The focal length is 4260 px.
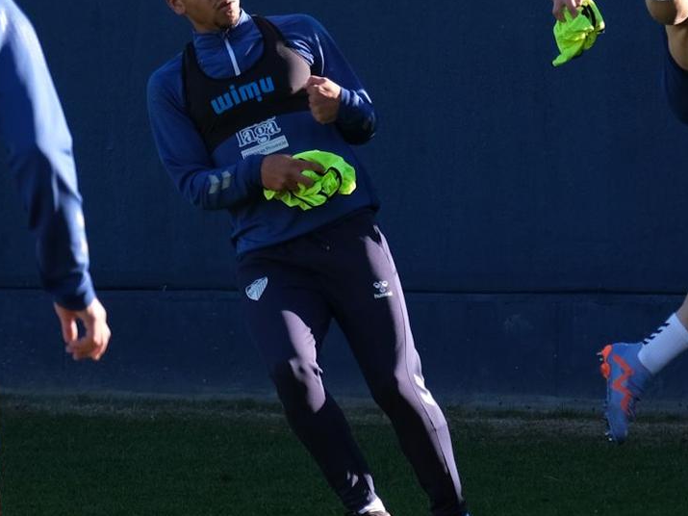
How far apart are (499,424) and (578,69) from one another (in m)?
2.19

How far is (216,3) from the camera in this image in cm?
1376

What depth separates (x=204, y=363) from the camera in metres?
21.4

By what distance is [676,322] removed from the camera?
1538cm

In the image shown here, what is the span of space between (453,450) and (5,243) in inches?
170

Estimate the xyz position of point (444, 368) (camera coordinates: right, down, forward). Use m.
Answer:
(0.50, 0.55, 21.20)

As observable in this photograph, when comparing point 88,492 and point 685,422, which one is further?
point 685,422

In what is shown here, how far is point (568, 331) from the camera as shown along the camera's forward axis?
21166 mm

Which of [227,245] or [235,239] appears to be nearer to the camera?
[235,239]

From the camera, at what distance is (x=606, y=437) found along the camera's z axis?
1919 cm

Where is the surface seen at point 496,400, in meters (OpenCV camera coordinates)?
(0.76, 0.71, 21.09)

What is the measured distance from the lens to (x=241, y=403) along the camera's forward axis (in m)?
21.1

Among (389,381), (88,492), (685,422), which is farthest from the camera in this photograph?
(685,422)

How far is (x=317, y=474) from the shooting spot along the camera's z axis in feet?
56.9

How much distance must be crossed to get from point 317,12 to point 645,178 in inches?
74.6

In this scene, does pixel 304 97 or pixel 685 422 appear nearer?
pixel 304 97

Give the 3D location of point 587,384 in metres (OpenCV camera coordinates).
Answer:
(1.20, 0.63, 21.03)

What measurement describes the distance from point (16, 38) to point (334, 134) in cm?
552

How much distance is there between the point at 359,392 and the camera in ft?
70.1

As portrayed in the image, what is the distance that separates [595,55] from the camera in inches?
841

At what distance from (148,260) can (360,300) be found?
7.87 m

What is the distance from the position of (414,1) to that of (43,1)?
1.93 meters

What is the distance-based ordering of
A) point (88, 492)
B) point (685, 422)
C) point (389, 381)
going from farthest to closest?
point (685, 422) > point (88, 492) > point (389, 381)
